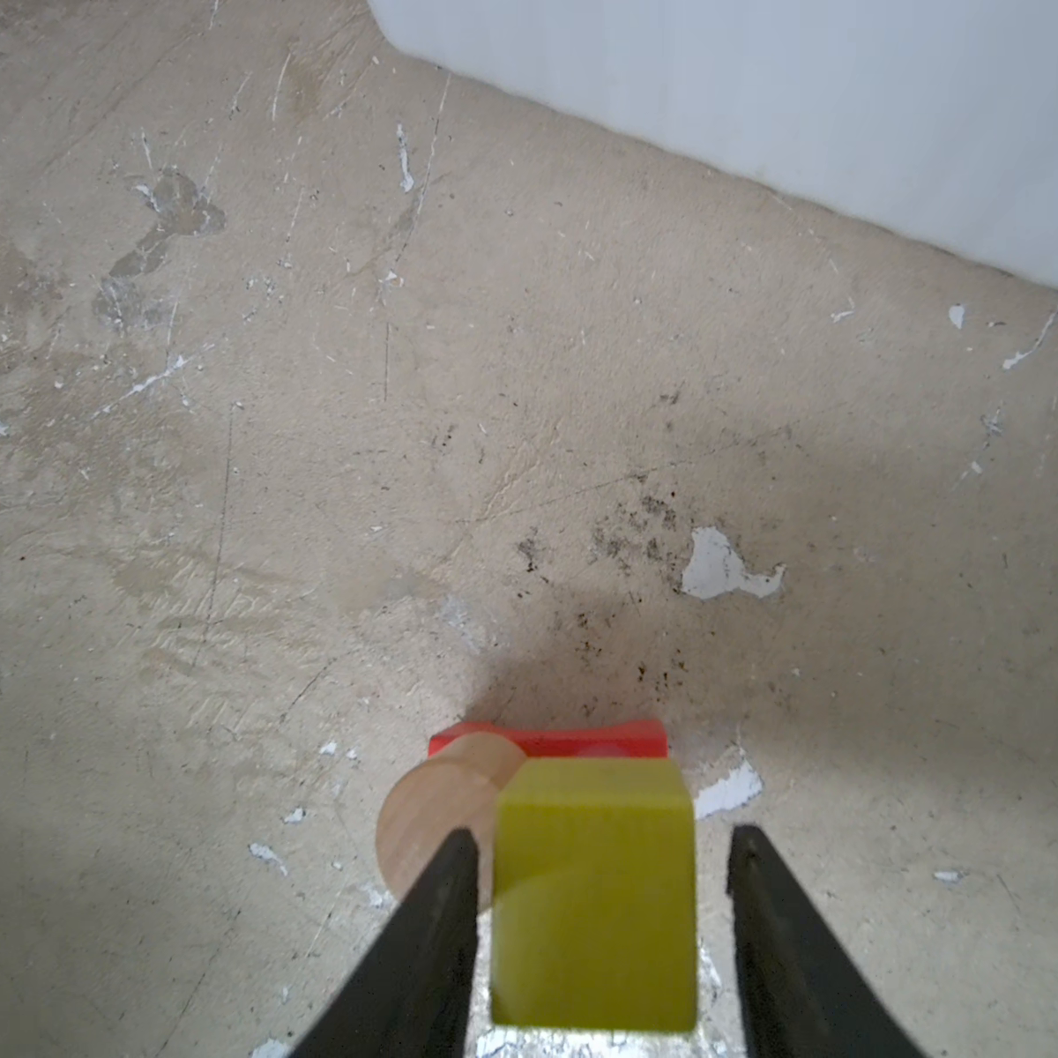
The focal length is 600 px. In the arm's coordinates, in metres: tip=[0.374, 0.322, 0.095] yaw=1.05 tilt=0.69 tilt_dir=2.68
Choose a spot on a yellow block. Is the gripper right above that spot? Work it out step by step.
Yellow block: at (593, 916)
Where the gripper would land: (593, 864)
Error right in the image ≈ 0.000 m
Error up in the image ≈ -0.004 m
Image right, in the arm's axes = (cos(yaw), sin(yaw)) = (cos(1.05), sin(1.05)) = (0.498, 0.867)
Image up, in the arm's axes = (-sin(yaw), cos(yaw)) = (-0.867, 0.498)
Move = error right · image right + error up · image up = 0.000 · (0.498, 0.867) + (-0.004) · (-0.867, 0.498) = (0.003, -0.002) m
Target = tip + move = (0.374, 0.322) + (0.003, -0.002) = (0.377, 0.320) m
Distance to move = √(0.003² + (-0.002)²) = 0.004 m
Lined up (within 0.02 m)? 0.004 < 0.02, so yes
